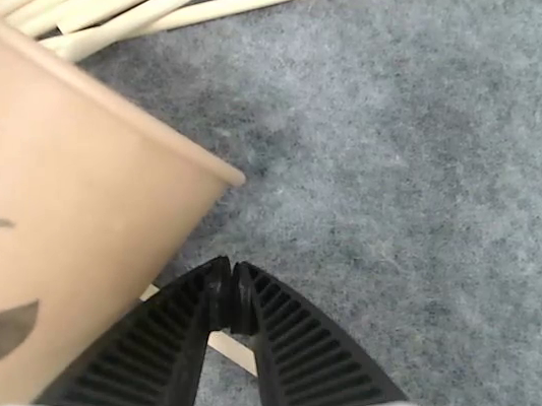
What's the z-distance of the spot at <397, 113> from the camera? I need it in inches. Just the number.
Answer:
6.6
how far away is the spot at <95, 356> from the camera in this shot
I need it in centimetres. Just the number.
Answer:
8.8
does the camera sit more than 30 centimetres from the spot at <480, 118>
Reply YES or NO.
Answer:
NO
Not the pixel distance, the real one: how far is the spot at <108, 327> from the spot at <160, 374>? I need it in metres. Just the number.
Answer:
0.020
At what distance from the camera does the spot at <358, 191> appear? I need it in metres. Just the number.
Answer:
0.162
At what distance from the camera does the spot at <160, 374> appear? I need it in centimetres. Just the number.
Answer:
8.9
